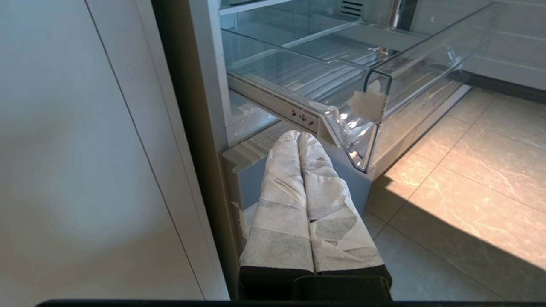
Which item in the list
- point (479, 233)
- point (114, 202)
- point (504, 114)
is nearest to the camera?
point (114, 202)

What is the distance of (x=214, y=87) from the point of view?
0.417m

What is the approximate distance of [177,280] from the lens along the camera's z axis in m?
0.602

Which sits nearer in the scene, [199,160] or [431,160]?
[199,160]

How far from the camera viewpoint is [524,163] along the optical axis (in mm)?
1698

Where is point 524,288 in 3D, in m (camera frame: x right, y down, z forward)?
(1.029, 0.543, 1.140)

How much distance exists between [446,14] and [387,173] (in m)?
1.110

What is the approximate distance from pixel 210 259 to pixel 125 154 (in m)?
0.393

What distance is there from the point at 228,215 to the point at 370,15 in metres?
0.634

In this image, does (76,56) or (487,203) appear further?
(487,203)

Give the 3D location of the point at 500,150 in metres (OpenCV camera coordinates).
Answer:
(1.456, -0.033, 1.783)

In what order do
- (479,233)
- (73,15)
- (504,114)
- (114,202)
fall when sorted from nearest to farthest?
1. (73,15)
2. (114,202)
3. (479,233)
4. (504,114)

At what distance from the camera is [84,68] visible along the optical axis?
0.961 feet

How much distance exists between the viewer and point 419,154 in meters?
1.745

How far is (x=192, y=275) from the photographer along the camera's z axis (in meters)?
0.644

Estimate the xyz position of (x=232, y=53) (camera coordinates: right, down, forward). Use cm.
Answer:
(-7.1, -17.4, 47.4)

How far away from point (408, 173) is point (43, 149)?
66.26 inches

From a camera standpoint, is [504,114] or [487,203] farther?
[504,114]

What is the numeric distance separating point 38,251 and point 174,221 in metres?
0.200

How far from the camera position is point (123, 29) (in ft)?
1.000

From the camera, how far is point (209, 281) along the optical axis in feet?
2.360

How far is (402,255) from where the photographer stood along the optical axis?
48.95 inches

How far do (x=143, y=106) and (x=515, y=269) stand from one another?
157.8 cm
